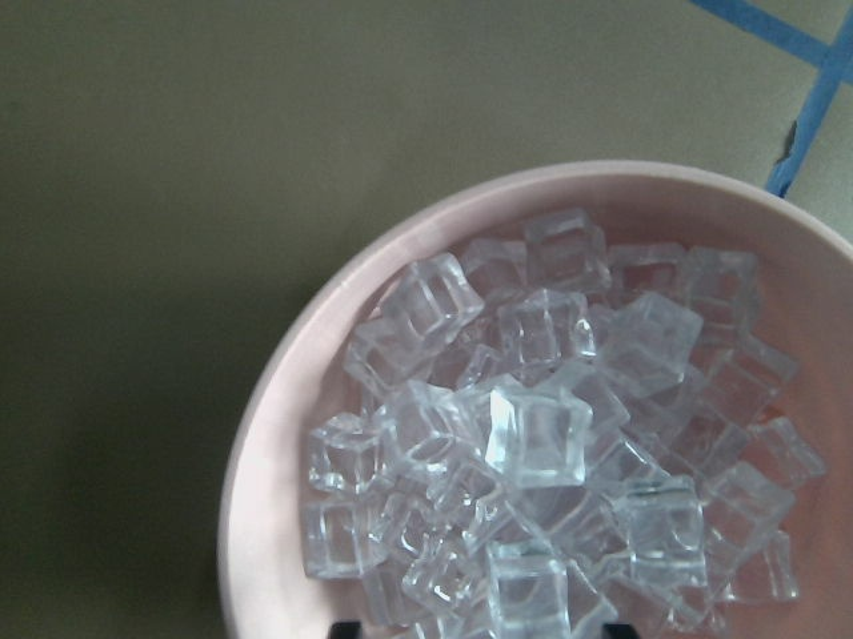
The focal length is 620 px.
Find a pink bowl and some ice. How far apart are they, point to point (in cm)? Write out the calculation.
Pink bowl: pixel (641, 200), depth ≈ 17.0 cm
Ice: pixel (644, 356), depth ≈ 18.5 cm
Offset in the image plane ≈ 4.4 cm
Depth offset = 18.5 - 17.0 = 1.5 cm
Distance = sqrt(offset in the image plane^2 + depth offset^2) = sqrt(4.4^2 + 1.5^2) = 4.6 cm
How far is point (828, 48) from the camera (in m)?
0.253
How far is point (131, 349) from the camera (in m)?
0.249
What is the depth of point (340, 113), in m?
0.246
